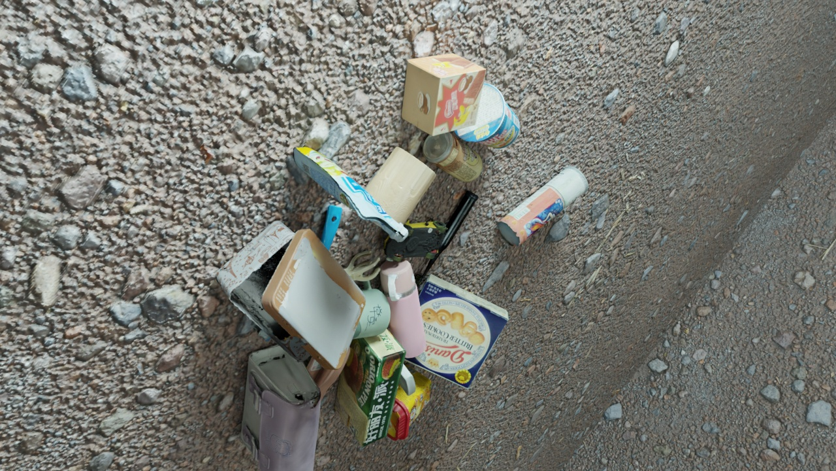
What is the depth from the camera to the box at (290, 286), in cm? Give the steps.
Edge pixels: (236, 253), (341, 367)
Actual size across the line of sight: about 22.2 cm
Apparent size = sqrt((341 - 236)^2 + (367 - 253)^2) = 155 px
Focal length: about 600 px
Depth = focal length * actual size / apparent size = 600 * 22.2 / 155 = 85.9 cm
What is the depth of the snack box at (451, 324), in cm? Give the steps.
Edge pixels: (419, 292), (502, 330)
Actual size across the line of sight: about 18.5 cm
Apparent size = sqrt((502 - 419)^2 + (330 - 292)^2) = 91 px
Depth = focal length * actual size / apparent size = 600 * 18.5 / 91 = 122.0 cm
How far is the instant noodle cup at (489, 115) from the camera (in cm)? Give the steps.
Edge pixels: (497, 88), (465, 141)
Actual size across the line of sight: about 10.5 cm
Apparent size = sqrt((497 - 465)^2 + (141 - 88)^2) = 62 px
Depth = focal length * actual size / apparent size = 600 * 10.5 / 62 = 101.6 cm
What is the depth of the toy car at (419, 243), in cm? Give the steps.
Edge pixels: (384, 244), (443, 238)
Actual size across the line of sight: about 10.7 cm
Apparent size = sqrt((443 - 384)^2 + (244 - 238)^2) = 59 px
Depth = focal length * actual size / apparent size = 600 * 10.7 / 59 = 108.8 cm
